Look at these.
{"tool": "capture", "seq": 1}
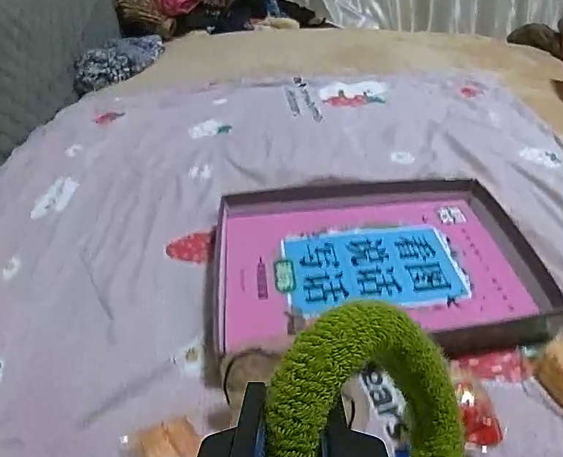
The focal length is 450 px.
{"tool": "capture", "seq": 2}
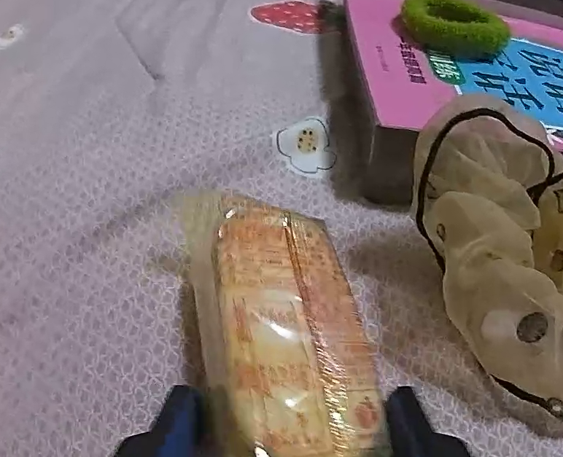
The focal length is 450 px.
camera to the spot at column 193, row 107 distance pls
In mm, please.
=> 207
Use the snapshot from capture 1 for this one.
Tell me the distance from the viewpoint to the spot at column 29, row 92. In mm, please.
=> 907
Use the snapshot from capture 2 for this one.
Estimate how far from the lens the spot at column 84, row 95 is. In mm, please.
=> 216
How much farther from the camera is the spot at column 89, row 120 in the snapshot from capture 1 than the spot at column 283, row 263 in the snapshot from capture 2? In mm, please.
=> 682
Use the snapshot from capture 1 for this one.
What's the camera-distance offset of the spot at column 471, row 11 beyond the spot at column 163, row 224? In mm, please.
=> 1924
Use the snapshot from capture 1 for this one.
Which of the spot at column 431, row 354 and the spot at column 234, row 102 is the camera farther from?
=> spot at column 234, row 102
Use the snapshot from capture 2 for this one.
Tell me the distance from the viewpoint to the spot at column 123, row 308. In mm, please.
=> 135
